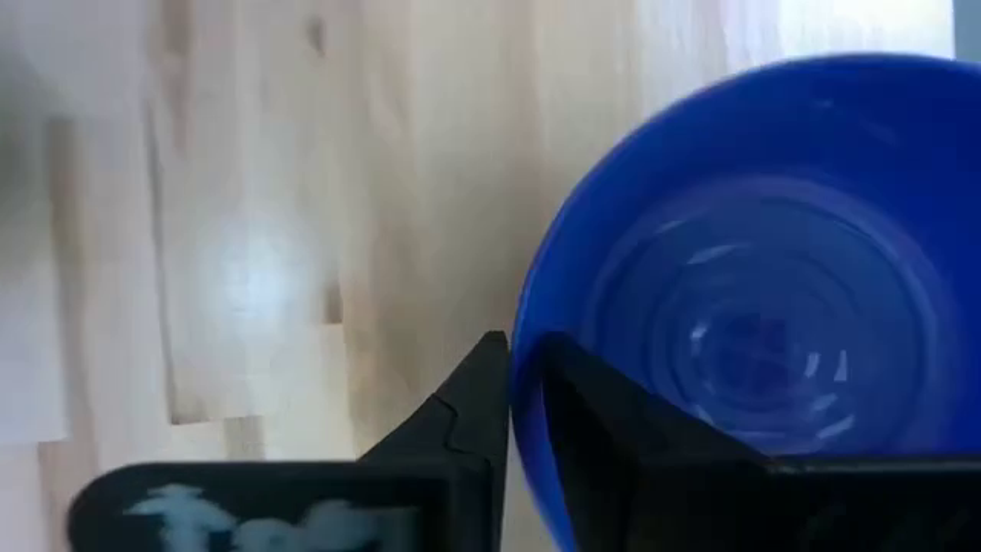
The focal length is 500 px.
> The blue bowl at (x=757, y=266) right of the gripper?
yes
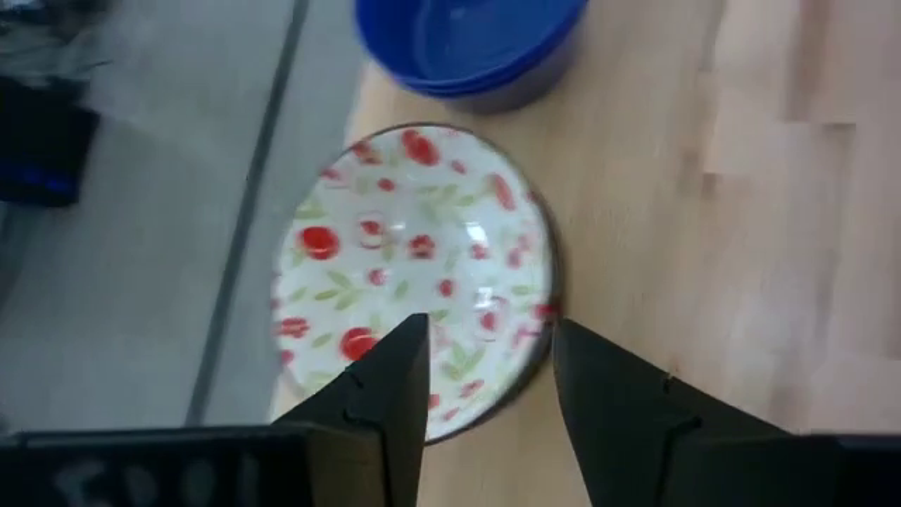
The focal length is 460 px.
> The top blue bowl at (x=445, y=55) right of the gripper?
no
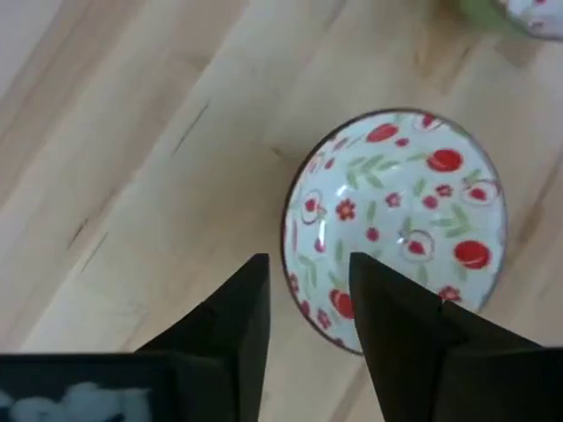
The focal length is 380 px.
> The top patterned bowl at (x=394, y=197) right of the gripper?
yes
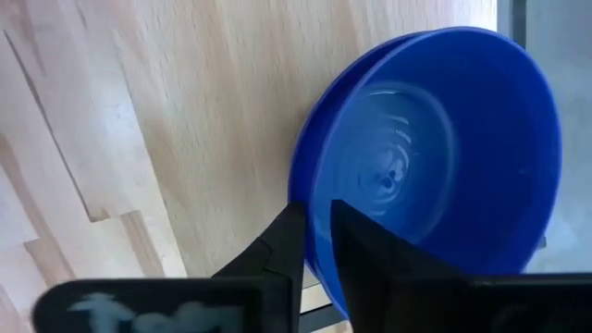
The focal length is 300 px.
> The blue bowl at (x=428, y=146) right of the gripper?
yes
